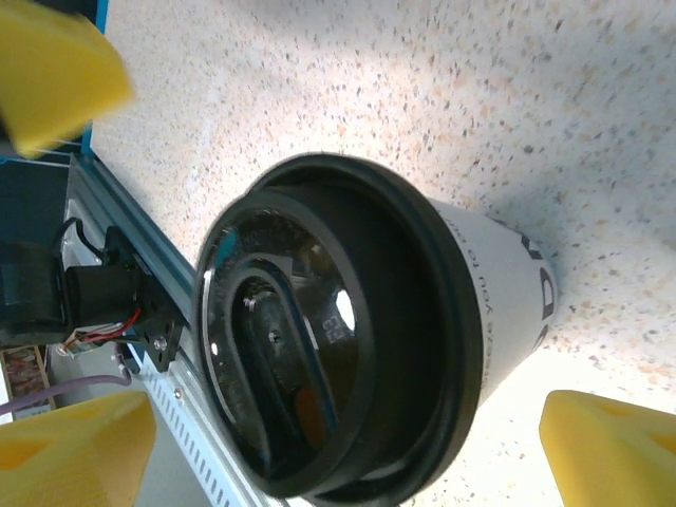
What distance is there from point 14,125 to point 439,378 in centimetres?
17.3

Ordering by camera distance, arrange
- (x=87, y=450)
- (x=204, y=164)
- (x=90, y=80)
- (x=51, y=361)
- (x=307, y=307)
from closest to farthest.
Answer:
(x=87, y=450), (x=307, y=307), (x=90, y=80), (x=204, y=164), (x=51, y=361)

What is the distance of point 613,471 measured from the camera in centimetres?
7.0

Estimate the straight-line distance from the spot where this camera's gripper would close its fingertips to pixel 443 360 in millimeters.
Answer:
27

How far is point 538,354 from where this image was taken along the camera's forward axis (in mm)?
171

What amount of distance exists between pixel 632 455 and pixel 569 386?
4.31 inches

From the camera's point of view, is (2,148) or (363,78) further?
(363,78)

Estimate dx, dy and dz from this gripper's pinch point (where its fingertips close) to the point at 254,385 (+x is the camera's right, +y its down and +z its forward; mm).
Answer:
(-23, -3, 11)

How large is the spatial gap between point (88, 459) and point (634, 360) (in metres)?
0.169

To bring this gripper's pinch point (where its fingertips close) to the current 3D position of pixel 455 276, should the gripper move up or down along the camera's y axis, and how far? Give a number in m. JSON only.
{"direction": "up", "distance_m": 0.031}

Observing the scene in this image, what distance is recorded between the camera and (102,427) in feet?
0.245

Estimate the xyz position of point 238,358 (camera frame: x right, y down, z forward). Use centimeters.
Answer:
(-2.6, 2.6, 10.6)

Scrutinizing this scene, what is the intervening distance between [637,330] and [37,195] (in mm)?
753

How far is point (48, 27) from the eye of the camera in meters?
0.135

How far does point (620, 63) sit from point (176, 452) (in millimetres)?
460

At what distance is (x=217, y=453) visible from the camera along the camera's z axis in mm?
352

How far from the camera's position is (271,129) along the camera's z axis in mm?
288

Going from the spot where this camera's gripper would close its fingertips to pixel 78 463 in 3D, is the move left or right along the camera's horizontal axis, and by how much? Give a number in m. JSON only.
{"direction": "left", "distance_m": 0.045}

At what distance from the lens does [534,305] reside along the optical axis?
13.4cm

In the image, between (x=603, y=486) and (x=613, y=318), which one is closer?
(x=603, y=486)

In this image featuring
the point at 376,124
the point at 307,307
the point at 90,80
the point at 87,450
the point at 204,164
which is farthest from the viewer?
the point at 204,164

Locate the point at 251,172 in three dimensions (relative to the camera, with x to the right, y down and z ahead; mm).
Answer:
(-65, -63, 306)

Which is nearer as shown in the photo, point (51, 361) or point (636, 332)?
point (636, 332)

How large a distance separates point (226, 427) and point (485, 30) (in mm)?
189

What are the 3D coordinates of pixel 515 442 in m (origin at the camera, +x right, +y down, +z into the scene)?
(0.077, 0.080, 0.178)

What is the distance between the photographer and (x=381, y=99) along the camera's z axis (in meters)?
0.222

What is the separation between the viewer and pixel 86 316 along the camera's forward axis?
38.5 cm
